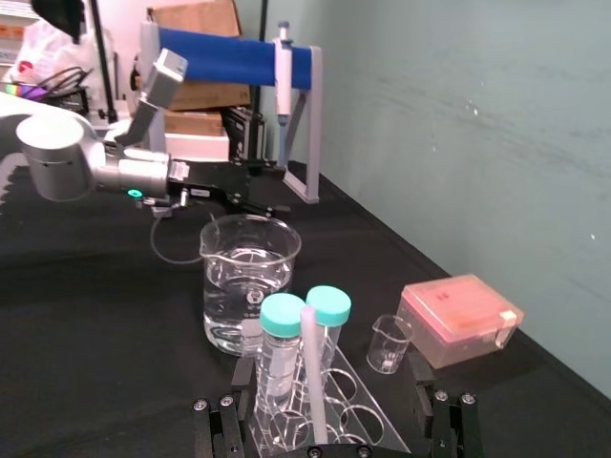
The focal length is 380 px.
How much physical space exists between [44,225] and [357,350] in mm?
479

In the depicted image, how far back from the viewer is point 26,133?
0.380 metres

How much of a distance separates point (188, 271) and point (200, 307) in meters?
0.076

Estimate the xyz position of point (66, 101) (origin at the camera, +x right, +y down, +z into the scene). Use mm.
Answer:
(-753, -414, 1154)

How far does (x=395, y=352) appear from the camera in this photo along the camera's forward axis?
0.376 metres

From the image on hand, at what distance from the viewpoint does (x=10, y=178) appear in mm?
658

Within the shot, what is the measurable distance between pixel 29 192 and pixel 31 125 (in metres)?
0.299

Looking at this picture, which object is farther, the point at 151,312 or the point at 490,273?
the point at 490,273

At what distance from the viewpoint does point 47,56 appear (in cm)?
121.4

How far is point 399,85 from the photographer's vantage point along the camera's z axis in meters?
1.032

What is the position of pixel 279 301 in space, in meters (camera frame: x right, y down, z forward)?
(-0.022, 0.049, 0.275)

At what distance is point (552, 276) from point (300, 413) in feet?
2.110

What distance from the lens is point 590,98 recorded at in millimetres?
633

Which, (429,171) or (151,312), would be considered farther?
(429,171)

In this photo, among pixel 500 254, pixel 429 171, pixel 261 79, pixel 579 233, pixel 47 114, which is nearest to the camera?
pixel 47 114

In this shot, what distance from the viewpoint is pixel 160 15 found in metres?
1.609

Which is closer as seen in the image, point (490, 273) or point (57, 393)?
point (57, 393)

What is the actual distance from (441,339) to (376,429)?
13.5cm

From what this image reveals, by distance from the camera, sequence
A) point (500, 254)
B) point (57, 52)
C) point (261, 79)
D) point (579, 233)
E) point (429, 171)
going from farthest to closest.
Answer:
point (57, 52)
point (429, 171)
point (500, 254)
point (579, 233)
point (261, 79)

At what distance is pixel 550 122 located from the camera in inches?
27.34

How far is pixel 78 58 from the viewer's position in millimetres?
1233

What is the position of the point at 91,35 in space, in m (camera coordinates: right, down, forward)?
(-0.722, -0.661, 1.233)

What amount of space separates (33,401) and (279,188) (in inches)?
22.04
